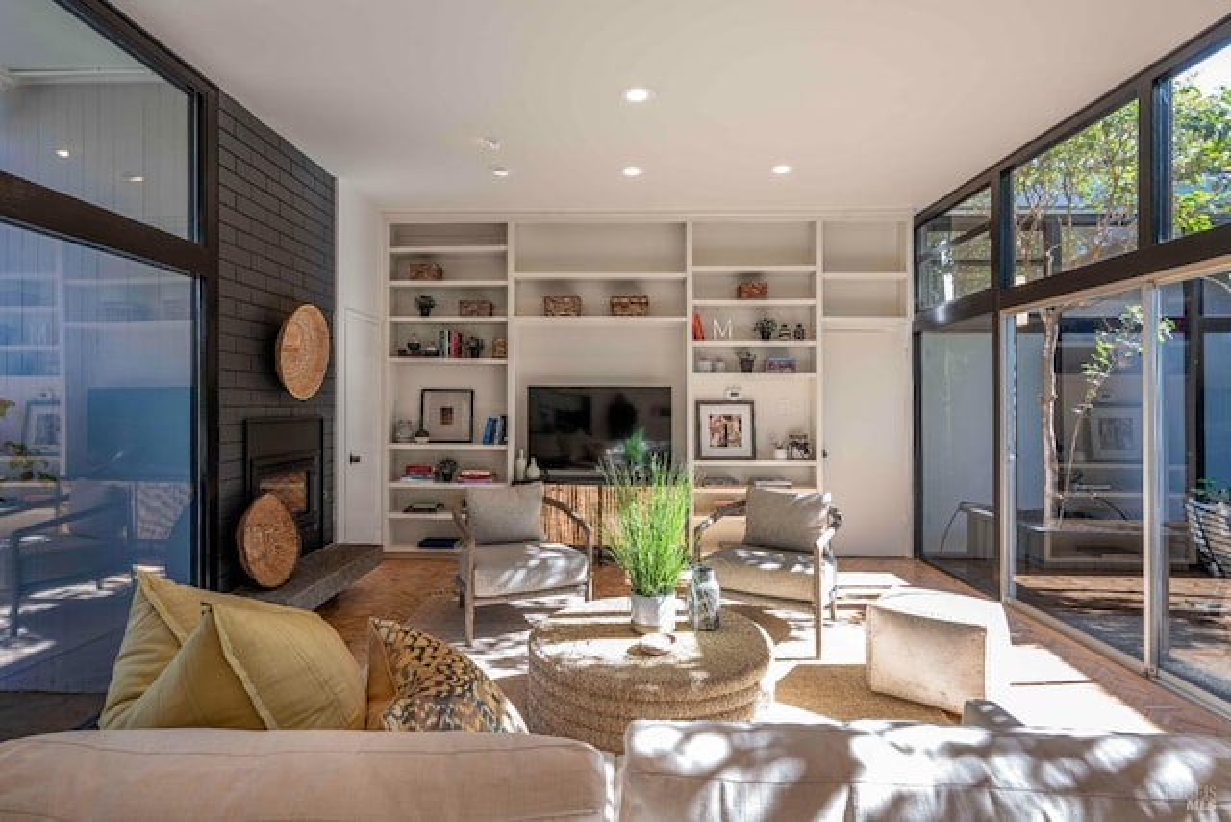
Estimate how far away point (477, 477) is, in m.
5.79
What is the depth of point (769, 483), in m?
5.70
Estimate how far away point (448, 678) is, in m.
1.22
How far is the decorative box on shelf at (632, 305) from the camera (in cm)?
579.3
